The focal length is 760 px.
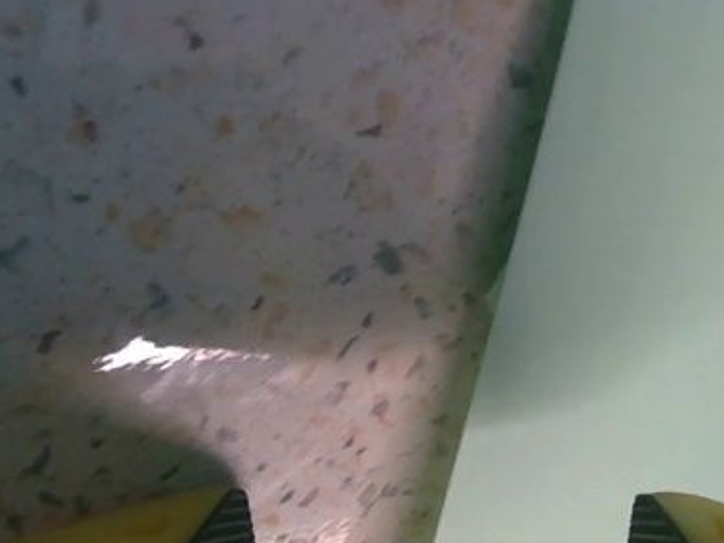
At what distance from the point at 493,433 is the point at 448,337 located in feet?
0.071

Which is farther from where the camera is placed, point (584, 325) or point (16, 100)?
point (584, 325)

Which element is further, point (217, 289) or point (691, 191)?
point (691, 191)

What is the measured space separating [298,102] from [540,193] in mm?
36

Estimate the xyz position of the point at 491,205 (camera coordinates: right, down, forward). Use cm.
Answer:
(1.6, -0.8, 9.4)

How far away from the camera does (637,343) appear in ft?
0.396

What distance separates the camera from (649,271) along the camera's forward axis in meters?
0.114

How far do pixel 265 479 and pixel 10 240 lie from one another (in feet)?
0.142

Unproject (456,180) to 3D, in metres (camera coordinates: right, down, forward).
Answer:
(0.011, -0.011, 0.090)

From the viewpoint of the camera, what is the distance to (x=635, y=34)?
0.304ft

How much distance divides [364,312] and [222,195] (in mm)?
24

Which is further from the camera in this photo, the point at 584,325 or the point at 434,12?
the point at 584,325

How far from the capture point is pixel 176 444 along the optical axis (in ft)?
0.288

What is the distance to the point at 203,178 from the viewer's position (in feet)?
0.249

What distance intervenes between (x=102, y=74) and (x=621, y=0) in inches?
2.40

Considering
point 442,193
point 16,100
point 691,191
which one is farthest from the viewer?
point 691,191

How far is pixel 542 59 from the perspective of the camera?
0.088 m

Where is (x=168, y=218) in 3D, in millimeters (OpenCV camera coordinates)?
(-19, -5, 76)

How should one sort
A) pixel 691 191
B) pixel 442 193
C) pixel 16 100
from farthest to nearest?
pixel 691 191
pixel 442 193
pixel 16 100

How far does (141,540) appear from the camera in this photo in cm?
7.9

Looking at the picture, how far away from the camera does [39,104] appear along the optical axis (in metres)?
0.066

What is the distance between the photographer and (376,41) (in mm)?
78

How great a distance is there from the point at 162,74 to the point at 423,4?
2.8cm
